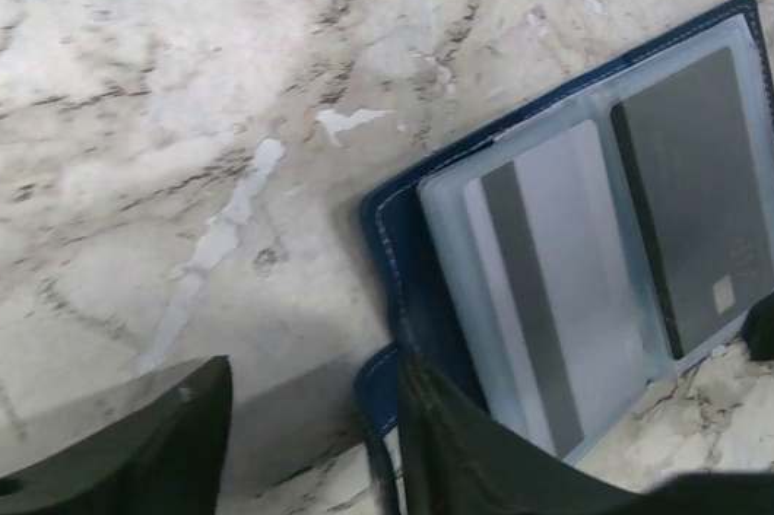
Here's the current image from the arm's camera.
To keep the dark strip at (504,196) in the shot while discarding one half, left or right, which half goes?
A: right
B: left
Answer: B
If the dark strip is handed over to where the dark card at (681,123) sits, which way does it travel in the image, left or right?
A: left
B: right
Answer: B
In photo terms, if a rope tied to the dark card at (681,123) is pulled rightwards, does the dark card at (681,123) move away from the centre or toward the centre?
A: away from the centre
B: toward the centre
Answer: A
